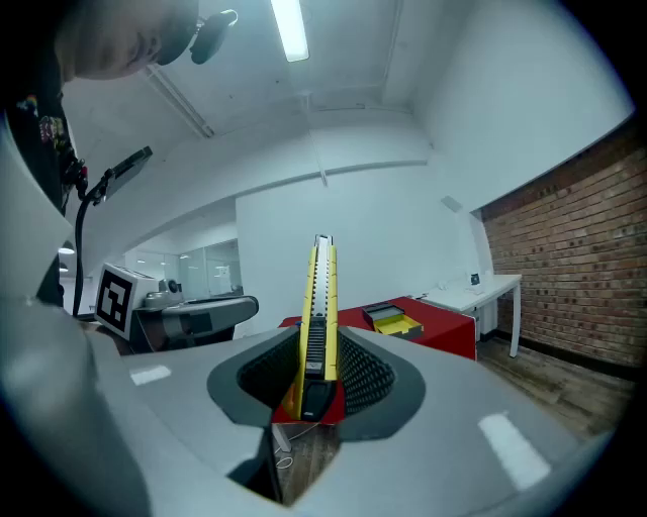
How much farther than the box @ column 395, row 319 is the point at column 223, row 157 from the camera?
roughly 0.76 m
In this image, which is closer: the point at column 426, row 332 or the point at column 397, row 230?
the point at column 426, row 332
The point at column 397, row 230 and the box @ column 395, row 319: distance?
roughly 0.92 m
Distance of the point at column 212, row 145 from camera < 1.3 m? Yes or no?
no
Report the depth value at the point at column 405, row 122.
roughly 1.50 m
